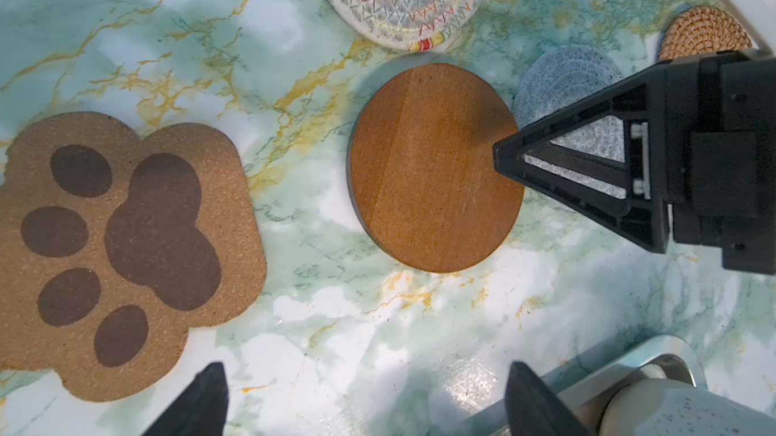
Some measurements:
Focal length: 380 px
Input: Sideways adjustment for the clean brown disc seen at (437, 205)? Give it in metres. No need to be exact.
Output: right: 0.04 metres
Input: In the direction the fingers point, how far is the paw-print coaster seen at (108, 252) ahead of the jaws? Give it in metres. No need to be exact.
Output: 0.07 metres
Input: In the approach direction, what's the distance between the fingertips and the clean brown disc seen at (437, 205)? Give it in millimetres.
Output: 119 millimetres
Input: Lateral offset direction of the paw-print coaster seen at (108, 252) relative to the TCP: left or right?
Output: left
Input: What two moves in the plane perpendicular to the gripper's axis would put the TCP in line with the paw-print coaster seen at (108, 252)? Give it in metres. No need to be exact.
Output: left: 0.11 metres, down: 0.02 metres
